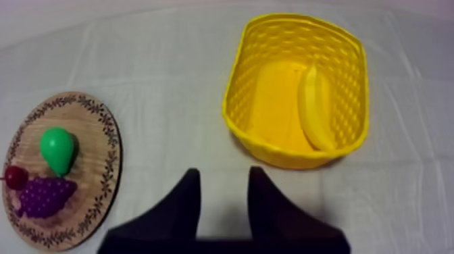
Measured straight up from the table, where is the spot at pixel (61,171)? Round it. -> ~2 centimeters
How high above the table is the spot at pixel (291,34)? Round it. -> ~7 centimeters
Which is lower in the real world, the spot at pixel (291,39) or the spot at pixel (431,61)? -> the spot at pixel (431,61)
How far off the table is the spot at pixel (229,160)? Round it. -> ~0 centimeters
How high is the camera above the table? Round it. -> ~37 centimeters
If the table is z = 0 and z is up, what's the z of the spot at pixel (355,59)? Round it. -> ~8 centimeters
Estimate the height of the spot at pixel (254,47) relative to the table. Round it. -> ~6 centimeters
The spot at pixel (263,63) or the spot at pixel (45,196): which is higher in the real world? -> the spot at pixel (45,196)
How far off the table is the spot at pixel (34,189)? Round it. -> ~5 centimeters
